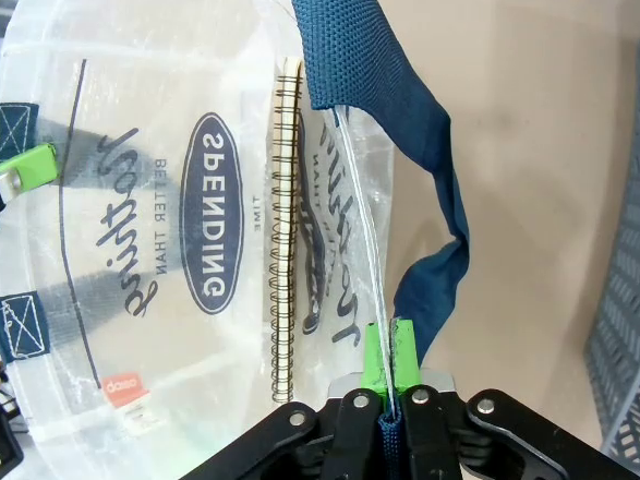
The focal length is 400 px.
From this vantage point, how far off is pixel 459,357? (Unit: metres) 0.306
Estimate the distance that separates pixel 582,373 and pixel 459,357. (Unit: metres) 0.112
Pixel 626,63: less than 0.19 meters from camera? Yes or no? No
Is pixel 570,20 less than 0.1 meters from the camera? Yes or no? No
